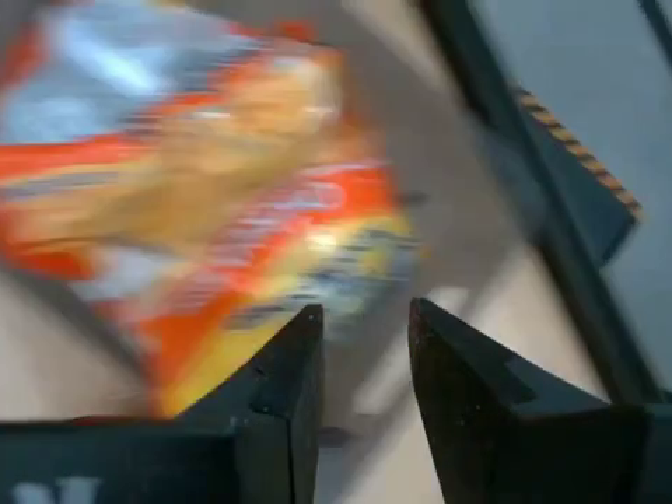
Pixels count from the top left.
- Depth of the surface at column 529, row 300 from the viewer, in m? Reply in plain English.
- In camera coordinates, the surface at column 529, row 300 has a depth of 0.246 m.
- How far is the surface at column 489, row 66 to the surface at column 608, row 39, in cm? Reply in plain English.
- The estimated distance from the surface at column 608, row 39 to the surface at column 489, row 66 is 133.2 cm.
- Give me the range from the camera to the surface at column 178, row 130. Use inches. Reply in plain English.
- Measured from the camera, the surface at column 178, row 130 is 6.0 in away.
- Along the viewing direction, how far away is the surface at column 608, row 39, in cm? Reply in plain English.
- The distance from the camera to the surface at column 608, row 39 is 127.1 cm.
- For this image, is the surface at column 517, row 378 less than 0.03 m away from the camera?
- no
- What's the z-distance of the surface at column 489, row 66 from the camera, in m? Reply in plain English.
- The estimated depth of the surface at column 489, row 66 from the camera is 0.233 m.
